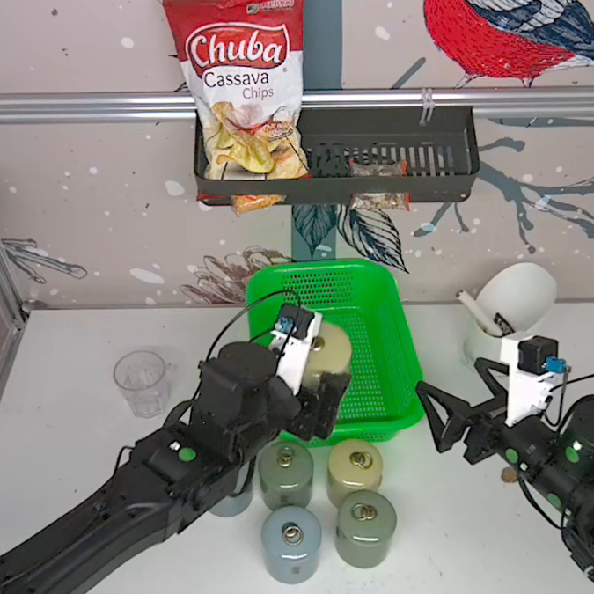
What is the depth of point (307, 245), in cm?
119.2
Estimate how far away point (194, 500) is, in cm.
56.5
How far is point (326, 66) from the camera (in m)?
0.95
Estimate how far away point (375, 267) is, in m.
1.19
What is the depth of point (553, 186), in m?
1.12
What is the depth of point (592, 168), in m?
1.08
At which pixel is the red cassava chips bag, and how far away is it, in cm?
(245, 68), 83.4 cm
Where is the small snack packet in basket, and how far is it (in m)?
(377, 199), 0.905 m
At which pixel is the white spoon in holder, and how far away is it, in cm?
(463, 296), 104.0 cm
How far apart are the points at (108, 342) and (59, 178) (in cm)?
30.0
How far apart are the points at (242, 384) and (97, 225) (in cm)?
69.1
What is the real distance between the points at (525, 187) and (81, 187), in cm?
76.7
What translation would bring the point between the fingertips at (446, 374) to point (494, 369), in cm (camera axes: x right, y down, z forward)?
5.5, -0.6, 0.1
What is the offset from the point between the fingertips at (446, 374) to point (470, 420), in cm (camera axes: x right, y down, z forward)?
0.3, 4.5, -8.6
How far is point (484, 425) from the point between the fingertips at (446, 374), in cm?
10.9
